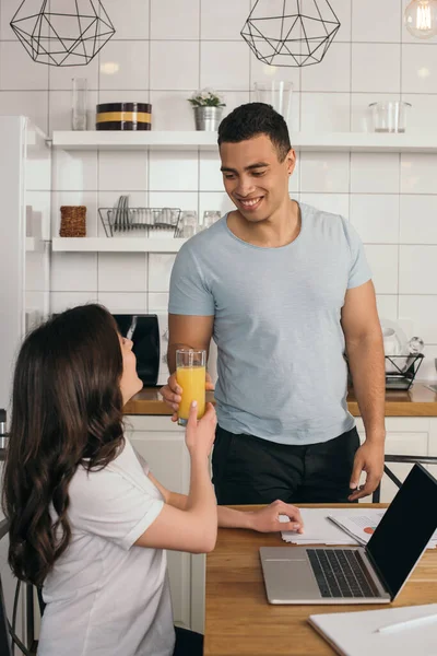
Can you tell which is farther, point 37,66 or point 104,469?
point 37,66

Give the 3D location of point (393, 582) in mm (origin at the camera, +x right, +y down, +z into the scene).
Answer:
(264, 382, 1289)

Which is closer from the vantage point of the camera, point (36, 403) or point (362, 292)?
point (36, 403)

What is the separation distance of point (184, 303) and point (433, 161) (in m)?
1.76

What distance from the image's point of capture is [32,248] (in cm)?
307

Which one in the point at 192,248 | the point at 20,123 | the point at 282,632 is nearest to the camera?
the point at 282,632

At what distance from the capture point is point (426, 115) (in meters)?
3.43

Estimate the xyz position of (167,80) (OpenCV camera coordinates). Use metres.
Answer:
(-0.20, -0.99, 3.42)

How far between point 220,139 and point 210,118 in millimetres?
1294

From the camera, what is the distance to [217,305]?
2.05 metres

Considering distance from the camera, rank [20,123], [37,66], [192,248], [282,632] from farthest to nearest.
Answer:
[37,66] > [20,123] > [192,248] > [282,632]

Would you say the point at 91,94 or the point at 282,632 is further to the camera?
the point at 91,94

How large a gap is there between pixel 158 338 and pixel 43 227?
24.8 inches

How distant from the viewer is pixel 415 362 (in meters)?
3.28

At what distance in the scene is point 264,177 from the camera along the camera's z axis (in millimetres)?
1978

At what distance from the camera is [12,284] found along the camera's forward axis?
296cm

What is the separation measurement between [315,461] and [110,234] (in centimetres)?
171

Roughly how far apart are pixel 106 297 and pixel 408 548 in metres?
2.33

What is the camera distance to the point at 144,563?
141 centimetres

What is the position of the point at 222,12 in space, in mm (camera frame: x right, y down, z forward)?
(15, -1250, 3396)

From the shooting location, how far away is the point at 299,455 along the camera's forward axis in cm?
199

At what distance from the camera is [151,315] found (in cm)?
317

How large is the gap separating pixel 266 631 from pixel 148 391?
195 centimetres
